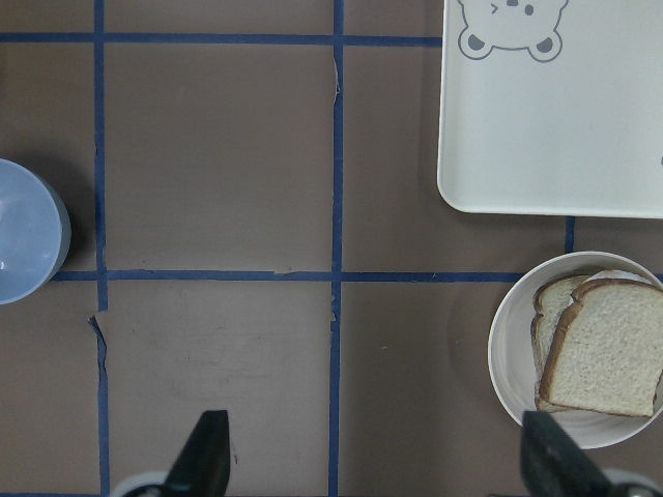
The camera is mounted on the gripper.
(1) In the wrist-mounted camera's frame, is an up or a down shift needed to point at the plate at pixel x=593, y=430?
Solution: Down.
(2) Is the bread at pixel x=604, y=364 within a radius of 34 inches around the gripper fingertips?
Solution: Yes.
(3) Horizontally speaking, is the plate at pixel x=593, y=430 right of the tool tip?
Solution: Yes.
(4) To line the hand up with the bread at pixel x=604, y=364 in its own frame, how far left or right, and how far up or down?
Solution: 9.8 inches to the right and 3.5 inches down.
